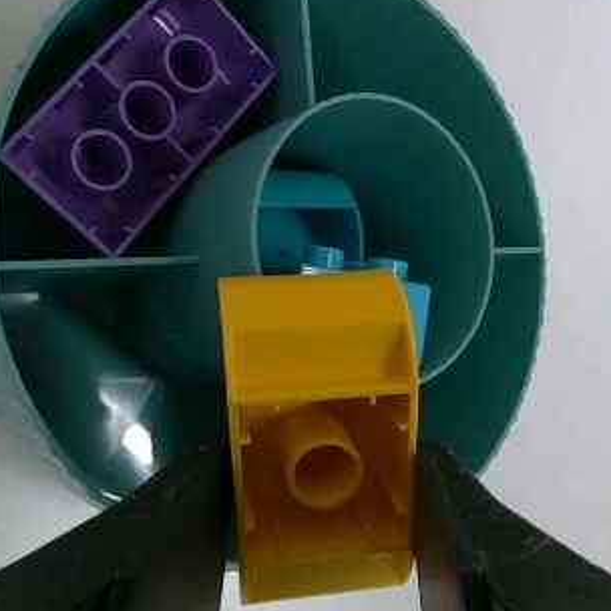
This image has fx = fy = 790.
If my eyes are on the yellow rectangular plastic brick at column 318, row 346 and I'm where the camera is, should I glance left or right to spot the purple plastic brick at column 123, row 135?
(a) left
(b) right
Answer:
(a)
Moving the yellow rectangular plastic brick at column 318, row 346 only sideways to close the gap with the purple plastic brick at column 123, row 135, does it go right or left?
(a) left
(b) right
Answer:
(a)
